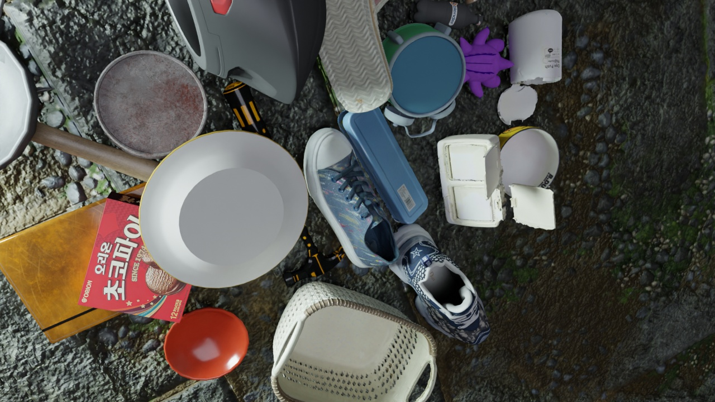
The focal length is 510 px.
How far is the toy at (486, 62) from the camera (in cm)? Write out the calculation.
Edges: (459, 38), (483, 94)
True size across the view ~ 9.1 cm
Apparent size = sqrt((483 - 459)**2 + (94 - 38)**2) = 61 px
Distance = focal length * true size / apparent size = 510 * 9.1 / 61 = 76.1 cm
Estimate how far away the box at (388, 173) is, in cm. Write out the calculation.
Edges: (344, 110), (411, 223)
True size across the view ~ 20.3 cm
Apparent size = sqrt((411 - 344)**2 + (223 - 110)**2) = 131 px
Distance = focal length * true size / apparent size = 510 * 20.3 / 131 = 79.0 cm
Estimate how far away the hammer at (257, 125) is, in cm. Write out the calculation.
Edges: (241, 82), (305, 279)
True size across the view ~ 30.4 cm
Apparent size = sqrt((305 - 241)**2 + (279 - 82)**2) = 207 px
Distance = focal length * true size / apparent size = 510 * 30.4 / 207 = 74.9 cm
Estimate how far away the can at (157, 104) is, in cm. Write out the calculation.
Edges: (93, 104), (207, 104)
True size across the view ~ 14.4 cm
Apparent size = 207 - 93 = 114 px
Distance = focal length * true size / apparent size = 510 * 14.4 / 114 = 64.4 cm
